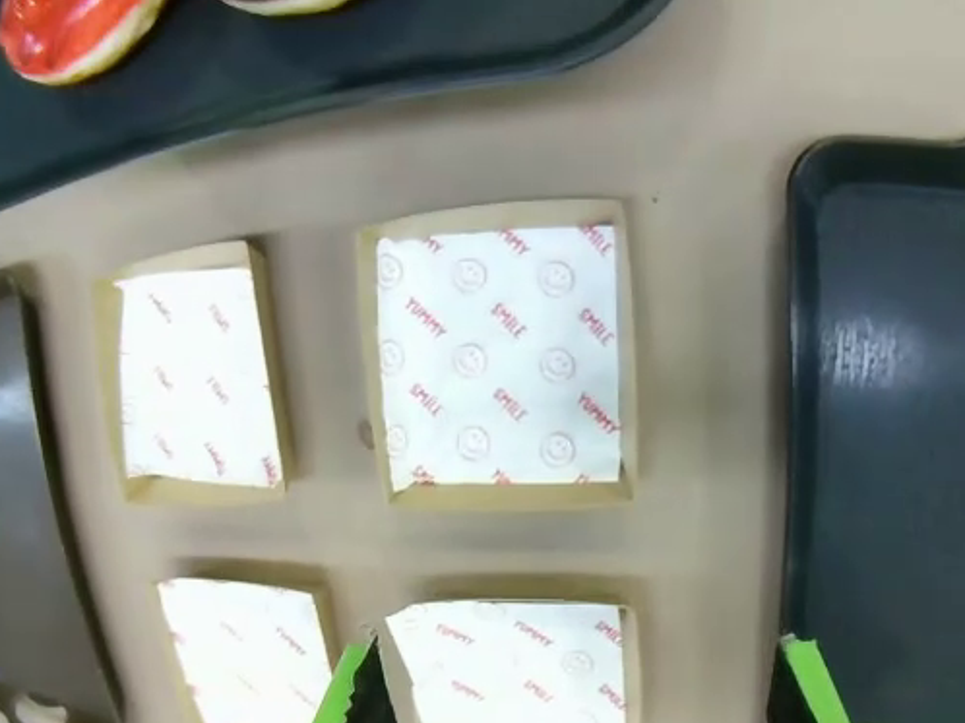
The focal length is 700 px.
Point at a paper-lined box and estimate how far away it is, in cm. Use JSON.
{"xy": [497, 309], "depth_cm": 35.0}
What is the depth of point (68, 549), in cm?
43.0
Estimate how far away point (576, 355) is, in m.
0.351
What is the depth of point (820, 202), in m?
0.307
